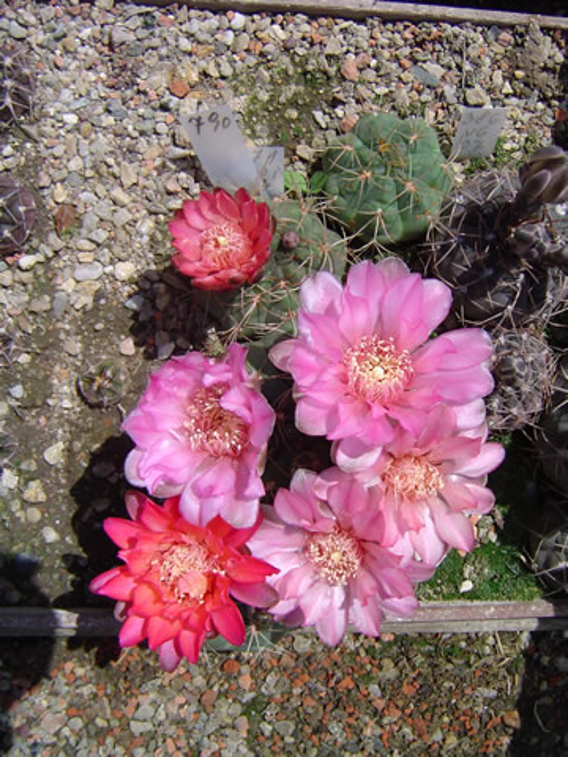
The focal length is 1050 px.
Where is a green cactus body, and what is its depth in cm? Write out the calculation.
Position in the image: (280, 278)
Edges: (235, 339), (321, 221)
Size in the image = sqrt((321 - 235)^2 + (339 - 221)^2) = 146 px
Actual size: about 5.5 cm
Distance from the camera = focal length * actual size / size in the image = 1050 * 5.5 / 146 = 39.6 cm
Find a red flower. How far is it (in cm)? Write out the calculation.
Position in the image: (180, 579)
Edges: (104, 529), (269, 606)
Size in the image = sqrt((269 - 104)^2 + (606 - 529)^2) = 182 px
Actual size: about 5.8 cm
Distance from the camera = focal length * actual size / size in the image = 1050 * 5.8 / 182 = 33.5 cm
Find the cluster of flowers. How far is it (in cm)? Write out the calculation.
Position in the image: (324, 513)
Edges: (163, 664), (418, 276)
Size in the image = sqrt((418 - 163)^2 + (664 - 276)^2) = 464 px
Actual size: about 14.4 cm
Distance from the camera = focal length * actual size / size in the image = 1050 * 14.4 / 464 = 32.6 cm
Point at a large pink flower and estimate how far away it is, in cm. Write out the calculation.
Position in the image: (381, 355)
Edges: (276, 344), (488, 368)
Size in the image = sqrt((488 - 276)^2 + (368 - 344)^2) = 213 px
Actual size: about 6.4 cm
Distance from the camera = focal length * actual size / size in the image = 1050 * 6.4 / 213 = 31.5 cm
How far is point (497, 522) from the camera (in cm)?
46.1
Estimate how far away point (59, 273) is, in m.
0.472
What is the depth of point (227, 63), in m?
0.498
